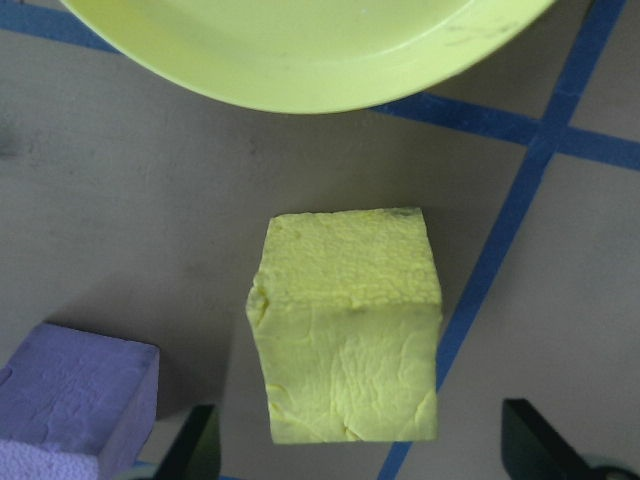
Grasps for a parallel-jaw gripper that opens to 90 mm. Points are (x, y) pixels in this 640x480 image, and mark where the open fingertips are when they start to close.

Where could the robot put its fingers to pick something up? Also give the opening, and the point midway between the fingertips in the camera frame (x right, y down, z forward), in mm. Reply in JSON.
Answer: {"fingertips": [[241, 323], [464, 318]], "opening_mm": 83, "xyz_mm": [10, 30, 172]}

